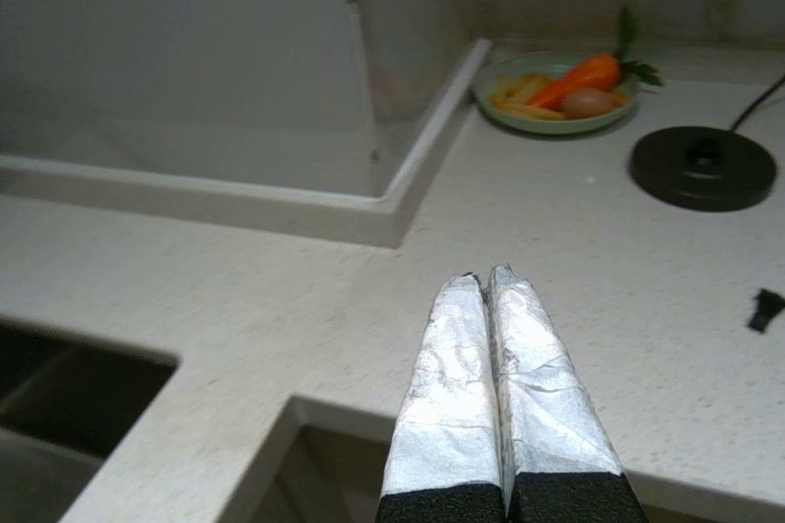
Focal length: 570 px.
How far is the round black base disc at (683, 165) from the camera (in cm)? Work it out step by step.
Actual size ~ 13.2 cm
Edges: (631, 157), (774, 180)
Size in the image = sqrt((774 - 631)**2 + (180 - 157)**2) = 145 px
Distance = focal length * actual size / size in the image = 570 * 13.2 / 145 = 51.9 cm
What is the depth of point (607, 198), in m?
0.551
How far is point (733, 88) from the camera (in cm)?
67.7
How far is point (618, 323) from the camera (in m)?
0.441
